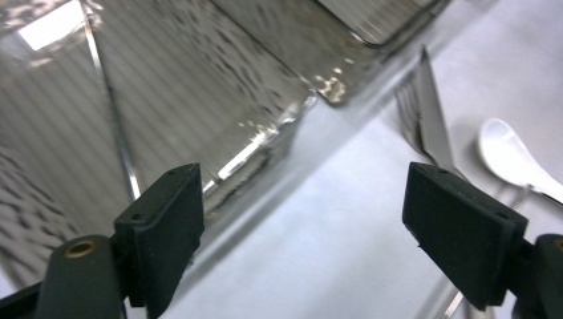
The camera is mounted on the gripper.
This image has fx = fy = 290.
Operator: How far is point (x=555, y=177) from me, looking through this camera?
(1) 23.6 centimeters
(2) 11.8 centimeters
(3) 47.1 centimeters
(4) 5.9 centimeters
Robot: (1) 23.6 centimeters
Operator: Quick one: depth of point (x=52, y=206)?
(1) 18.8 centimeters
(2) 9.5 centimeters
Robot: (1) 18.8 centimeters
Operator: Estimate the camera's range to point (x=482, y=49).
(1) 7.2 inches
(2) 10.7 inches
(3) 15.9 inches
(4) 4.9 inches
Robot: (2) 10.7 inches
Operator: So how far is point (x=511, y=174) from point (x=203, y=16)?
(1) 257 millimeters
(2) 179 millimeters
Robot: (1) 257 millimeters
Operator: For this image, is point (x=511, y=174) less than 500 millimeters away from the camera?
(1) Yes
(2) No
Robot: (1) Yes
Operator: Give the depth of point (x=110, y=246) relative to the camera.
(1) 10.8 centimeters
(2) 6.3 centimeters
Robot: (2) 6.3 centimeters
